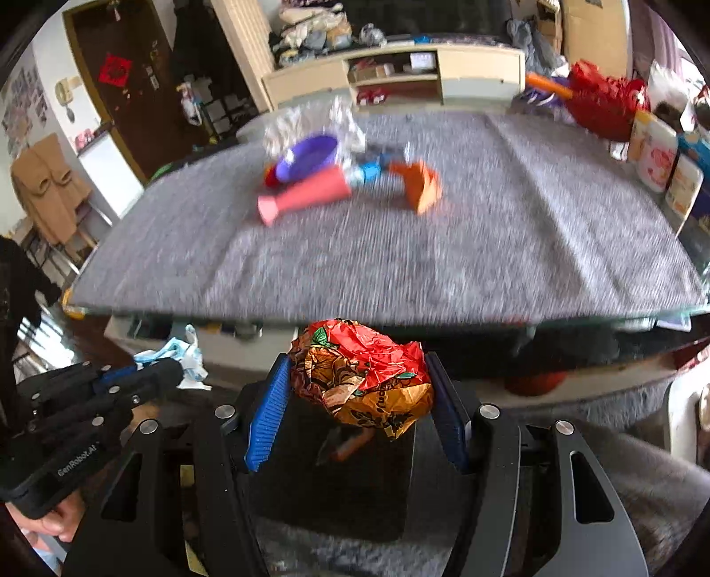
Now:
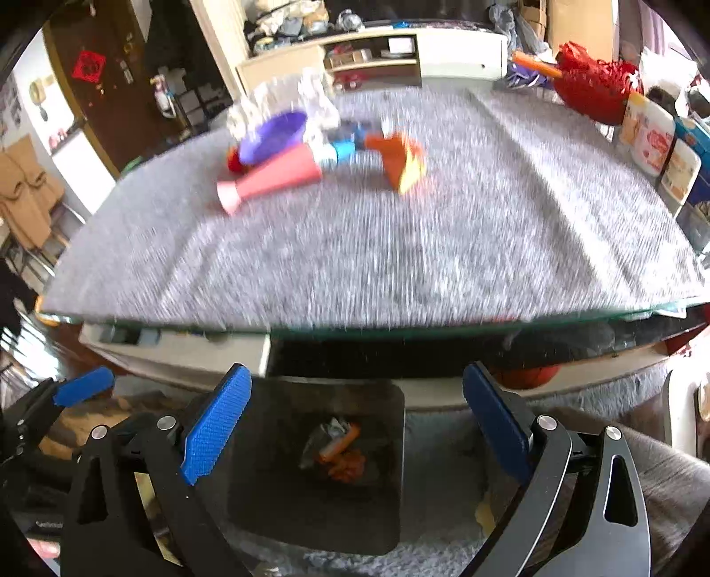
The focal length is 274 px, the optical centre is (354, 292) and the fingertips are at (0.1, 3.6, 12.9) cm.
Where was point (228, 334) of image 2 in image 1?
[258, 333]
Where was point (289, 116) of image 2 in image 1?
[321, 138]
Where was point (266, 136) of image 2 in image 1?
[300, 156]
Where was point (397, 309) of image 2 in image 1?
[412, 310]
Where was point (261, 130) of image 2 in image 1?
[296, 150]
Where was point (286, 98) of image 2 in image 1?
[319, 122]
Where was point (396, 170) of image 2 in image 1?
[415, 193]
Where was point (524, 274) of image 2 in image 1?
[520, 284]
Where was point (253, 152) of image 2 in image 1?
[288, 171]
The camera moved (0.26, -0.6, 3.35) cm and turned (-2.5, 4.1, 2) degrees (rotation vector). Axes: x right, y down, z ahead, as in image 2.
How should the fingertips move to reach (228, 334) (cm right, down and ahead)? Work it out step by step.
In image 1: (258, 333)
Lens distortion: too large to triangulate
Depth ≈ 15.8 cm
Right of the camera ≈ -7.9 cm
Down from the camera ≈ 2.7 cm
From the fingertips = (right, down, depth) − fingertips = (-7.9, 2.7, 15.8) − (0.1, 3.6, 12.9) = (-8.0, -0.9, 2.9) cm
Between the fingers? no
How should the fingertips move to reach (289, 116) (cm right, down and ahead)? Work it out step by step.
In image 1: (321, 138)
Lens distortion: too large to triangulate
Depth ≈ 22.9 cm
Right of the camera ≈ -6.6 cm
Down from the camera ≈ -17.7 cm
From the fingertips = (right, down, depth) − fingertips = (-6.6, -17.7, 22.9) − (0.1, 3.6, 12.9) = (-6.7, -21.3, 10.0) cm
Between the fingers? no
